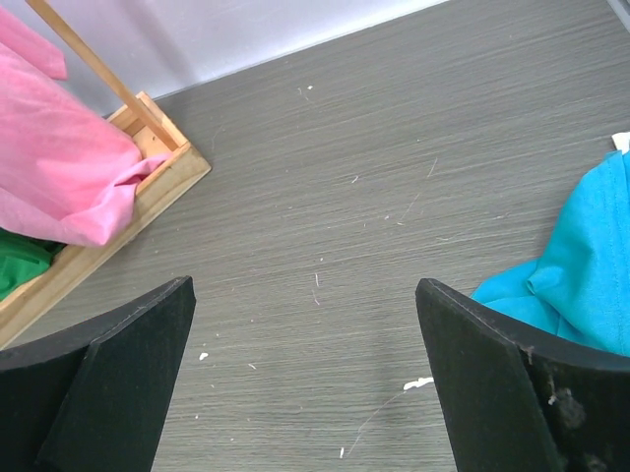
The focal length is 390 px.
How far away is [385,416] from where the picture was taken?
336 millimetres

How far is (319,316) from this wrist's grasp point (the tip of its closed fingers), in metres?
0.263

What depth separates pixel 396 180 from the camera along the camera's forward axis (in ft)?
1.491

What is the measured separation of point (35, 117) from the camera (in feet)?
1.699

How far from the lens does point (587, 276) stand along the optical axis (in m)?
0.285

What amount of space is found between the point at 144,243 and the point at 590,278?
20.66 inches

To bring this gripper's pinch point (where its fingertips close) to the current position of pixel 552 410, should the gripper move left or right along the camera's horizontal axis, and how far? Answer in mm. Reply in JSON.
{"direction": "right", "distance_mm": 44}

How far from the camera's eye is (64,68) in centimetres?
60.9

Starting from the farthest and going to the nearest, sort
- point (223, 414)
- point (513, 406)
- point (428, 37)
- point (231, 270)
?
1. point (428, 37)
2. point (231, 270)
3. point (223, 414)
4. point (513, 406)

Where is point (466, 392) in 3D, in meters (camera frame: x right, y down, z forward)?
(0.042, 0.041, 0.103)

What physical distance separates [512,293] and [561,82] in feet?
0.903

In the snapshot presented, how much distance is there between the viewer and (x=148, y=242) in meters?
0.556

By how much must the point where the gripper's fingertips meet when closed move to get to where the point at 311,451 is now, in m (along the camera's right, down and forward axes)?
(0.004, 0.171, 0.193)

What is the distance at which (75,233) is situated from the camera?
454mm

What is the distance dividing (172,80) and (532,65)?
619 mm

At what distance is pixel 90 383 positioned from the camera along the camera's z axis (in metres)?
0.081

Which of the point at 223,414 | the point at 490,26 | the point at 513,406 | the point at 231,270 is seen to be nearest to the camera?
the point at 513,406

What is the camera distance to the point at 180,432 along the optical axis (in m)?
0.396

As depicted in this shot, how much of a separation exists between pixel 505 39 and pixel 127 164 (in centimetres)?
57.1

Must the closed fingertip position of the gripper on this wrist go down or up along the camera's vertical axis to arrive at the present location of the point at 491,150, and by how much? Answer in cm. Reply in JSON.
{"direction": "up", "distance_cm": 11.8}

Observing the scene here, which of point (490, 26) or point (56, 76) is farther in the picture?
point (56, 76)

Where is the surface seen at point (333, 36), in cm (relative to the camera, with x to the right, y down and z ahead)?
(3.9, -34.2, 64.4)

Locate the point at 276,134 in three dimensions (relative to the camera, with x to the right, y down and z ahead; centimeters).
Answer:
(-5.0, -15.7, 57.3)

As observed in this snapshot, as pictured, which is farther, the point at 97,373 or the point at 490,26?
the point at 490,26

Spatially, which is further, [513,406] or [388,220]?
[388,220]

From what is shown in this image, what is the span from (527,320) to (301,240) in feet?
0.807

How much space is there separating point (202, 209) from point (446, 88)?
1.203ft
